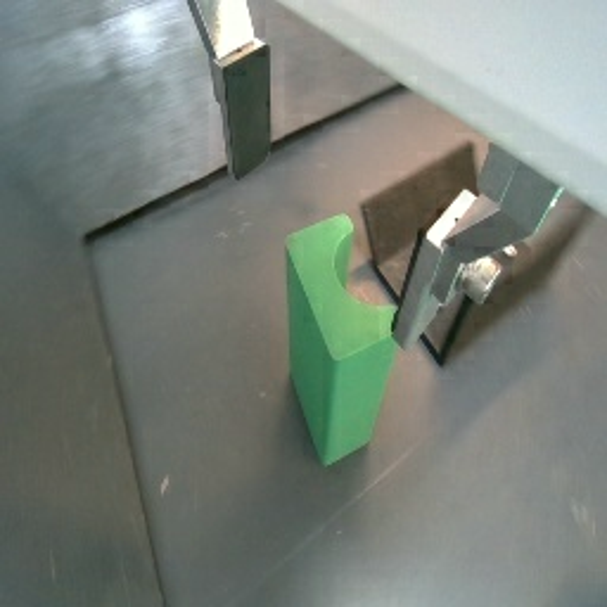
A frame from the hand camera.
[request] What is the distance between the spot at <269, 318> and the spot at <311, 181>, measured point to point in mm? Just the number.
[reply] 124
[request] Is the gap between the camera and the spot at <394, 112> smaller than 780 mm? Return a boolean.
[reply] True
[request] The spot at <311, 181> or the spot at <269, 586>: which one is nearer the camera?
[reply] spot at <269, 586>
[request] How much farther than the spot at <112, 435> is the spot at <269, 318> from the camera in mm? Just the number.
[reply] 56
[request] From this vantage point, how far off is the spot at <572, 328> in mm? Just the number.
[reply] 280
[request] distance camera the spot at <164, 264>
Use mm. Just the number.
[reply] 313
